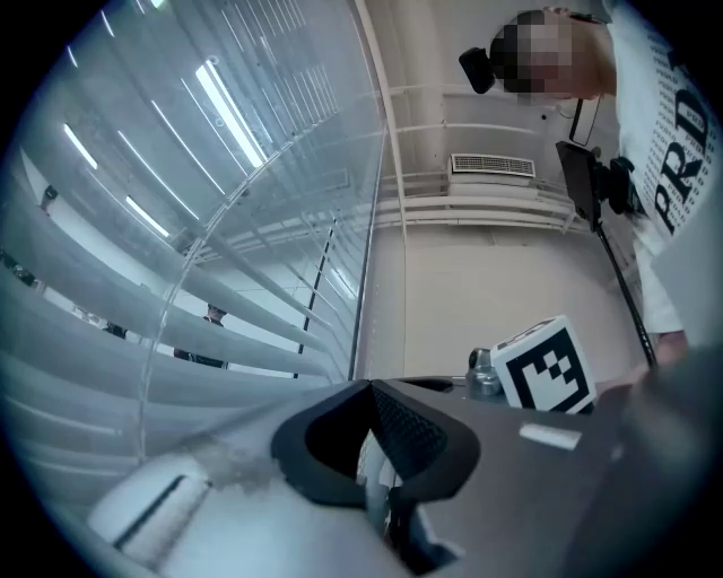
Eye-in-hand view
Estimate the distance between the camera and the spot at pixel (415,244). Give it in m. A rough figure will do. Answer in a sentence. The distance from the camera to the spot at pixel (415,244) comes out to 1.9 metres.
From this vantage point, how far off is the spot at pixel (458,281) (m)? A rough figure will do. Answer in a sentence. In camera coordinates, the spot at pixel (458,281) has a depth of 1.6 metres.
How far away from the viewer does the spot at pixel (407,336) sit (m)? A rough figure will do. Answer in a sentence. The range from the camera to the spot at pixel (407,336) is 1.4 metres.
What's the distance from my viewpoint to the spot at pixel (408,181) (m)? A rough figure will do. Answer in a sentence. The photo places the spot at pixel (408,181) at a depth of 1.7 metres.
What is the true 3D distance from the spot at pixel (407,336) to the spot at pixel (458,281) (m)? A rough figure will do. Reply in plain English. Straight-line distance, the spot at pixel (407,336) to the spot at pixel (458,281): 0.8 metres.
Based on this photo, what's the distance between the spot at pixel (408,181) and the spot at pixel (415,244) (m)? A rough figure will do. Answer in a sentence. The spot at pixel (408,181) and the spot at pixel (415,244) are 0.7 metres apart.
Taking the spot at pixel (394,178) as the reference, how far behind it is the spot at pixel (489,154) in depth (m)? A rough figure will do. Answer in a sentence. The front-to-back separation from the spot at pixel (394,178) back to the spot at pixel (489,154) is 0.4 metres.
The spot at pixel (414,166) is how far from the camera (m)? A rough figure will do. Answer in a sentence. The spot at pixel (414,166) is at a depth of 1.8 metres.
